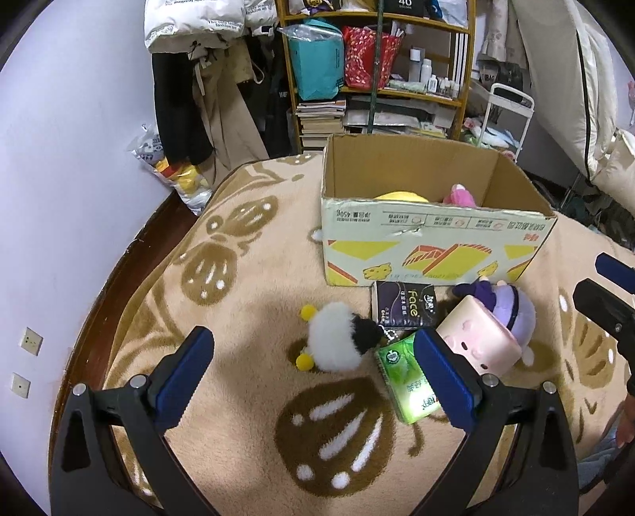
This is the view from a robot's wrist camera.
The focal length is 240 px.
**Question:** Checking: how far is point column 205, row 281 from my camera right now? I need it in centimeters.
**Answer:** It's about 29.2 cm away.

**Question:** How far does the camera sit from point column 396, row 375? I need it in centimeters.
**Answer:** The camera is 17.5 cm from point column 396, row 375.

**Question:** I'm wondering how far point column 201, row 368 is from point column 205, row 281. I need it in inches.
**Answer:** It's about 8.8 in.

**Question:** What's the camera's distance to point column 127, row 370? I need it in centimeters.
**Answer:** Maybe 22.0 cm.

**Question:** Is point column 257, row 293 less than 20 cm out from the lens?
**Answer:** no

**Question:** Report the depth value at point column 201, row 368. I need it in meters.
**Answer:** It's roughly 0.089 m from the lens.

